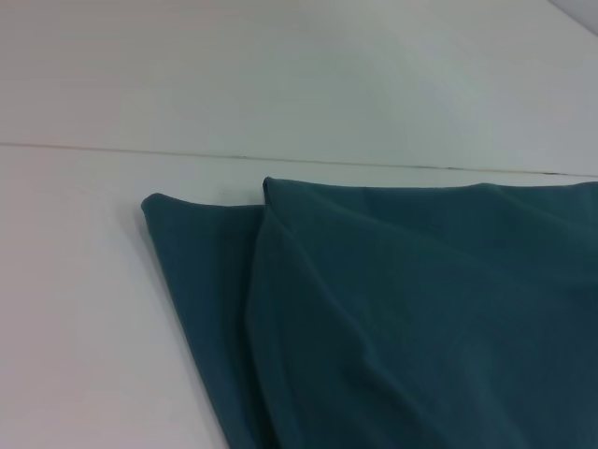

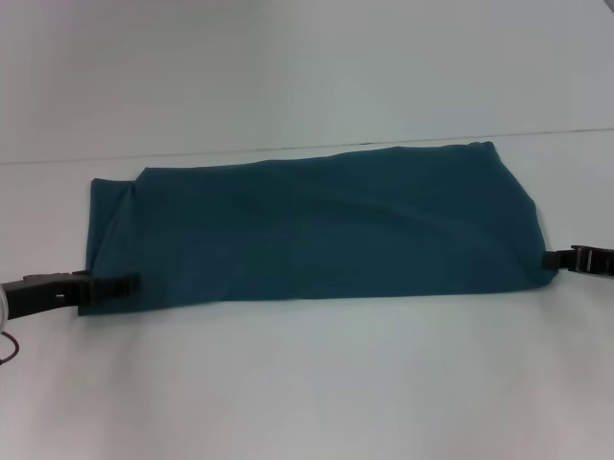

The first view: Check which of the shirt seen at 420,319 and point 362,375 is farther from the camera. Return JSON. {"answer": "shirt seen at 420,319"}
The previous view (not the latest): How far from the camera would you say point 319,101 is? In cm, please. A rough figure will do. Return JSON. {"answer_cm": 45}
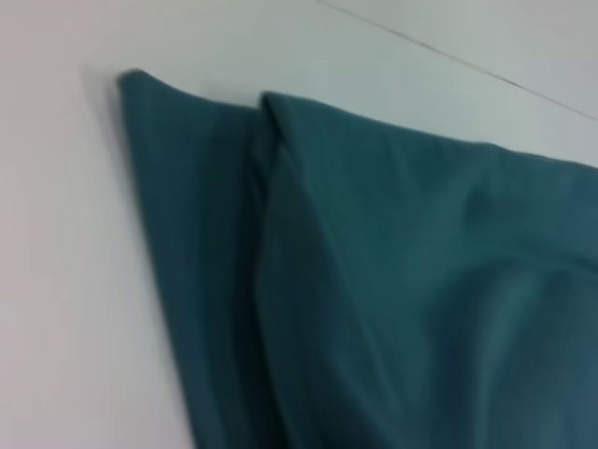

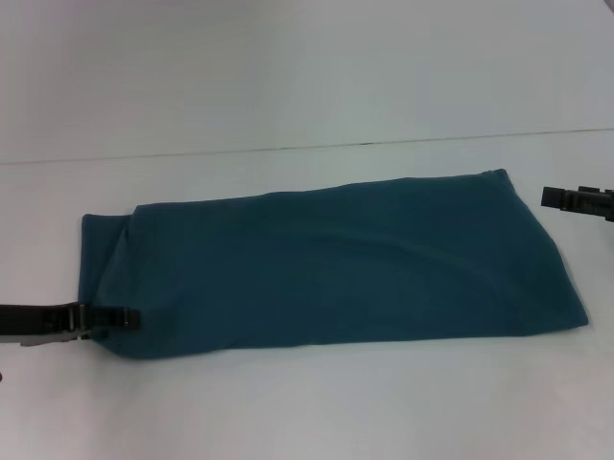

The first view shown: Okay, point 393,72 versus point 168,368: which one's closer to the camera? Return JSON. {"answer": "point 168,368"}
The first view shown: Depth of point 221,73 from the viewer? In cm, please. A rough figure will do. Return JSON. {"answer_cm": 43}
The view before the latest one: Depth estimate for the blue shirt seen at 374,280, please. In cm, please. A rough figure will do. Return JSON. {"answer_cm": 27}
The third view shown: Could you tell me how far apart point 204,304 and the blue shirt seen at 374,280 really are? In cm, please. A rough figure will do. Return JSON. {"answer_cm": 9}
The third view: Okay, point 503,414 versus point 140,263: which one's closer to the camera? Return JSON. {"answer": "point 140,263"}
